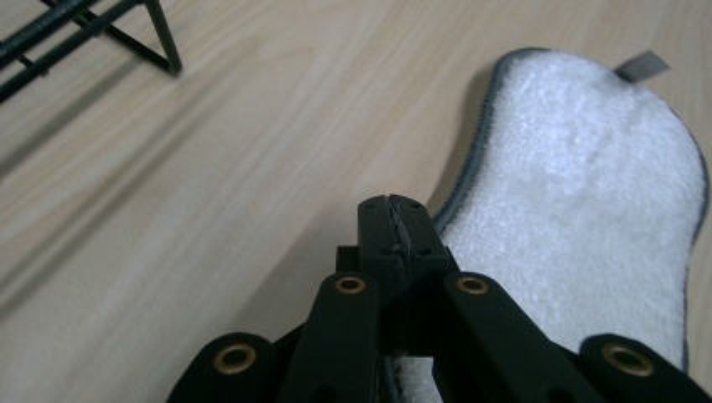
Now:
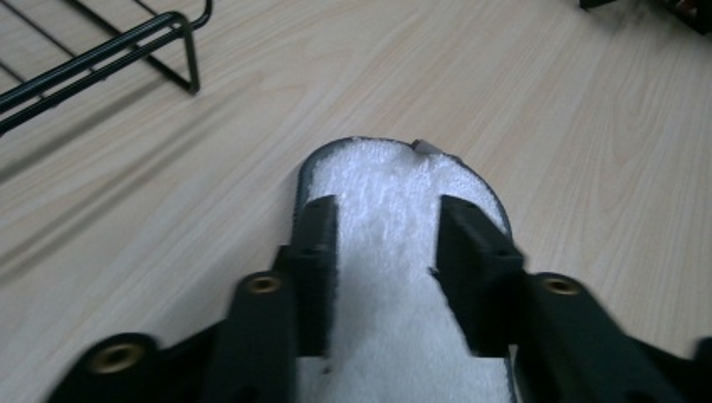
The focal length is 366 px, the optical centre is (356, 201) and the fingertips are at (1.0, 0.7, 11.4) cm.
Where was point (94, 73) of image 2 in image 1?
[33, 65]
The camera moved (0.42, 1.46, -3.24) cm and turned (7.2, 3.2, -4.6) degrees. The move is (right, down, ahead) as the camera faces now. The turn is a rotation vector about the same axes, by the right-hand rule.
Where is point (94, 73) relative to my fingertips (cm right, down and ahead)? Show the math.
Match in image 1: (33, 65)
Lens distortion: small
With the camera's turn undone = (33, 65) rotated by (-7.2, -3.2, 4.6) degrees = (20, 84)
Shift in x = 20 - 94 = -74 px
Pixels from centre = 20 - 356 = -336 px
Depth = (focal length × move right - pixels from centre × move ahead) / shift = (366 × 0.42 - (-336) × (-3.24)) / (-74) = (153.72 - 1088.64) / (-74) = -934.92 / (-74) = 12.6 cm
Right of the camera = (x - centre x) × depth / focal length = (94 - 356) × 12.6 / 366 = -9.0 cm
Down from the camera = (y - centre y) × depth / focal length = (73 - 201) × 12.6 / 366 = -4.4 cm
From the fingertips = (right, down, depth) - fingertips = (-9.0, -4.4, 12.6) - (1.0, 0.7, 11.4) = (-10.0, -5.1, 1.2) cm
Between the fingers? no
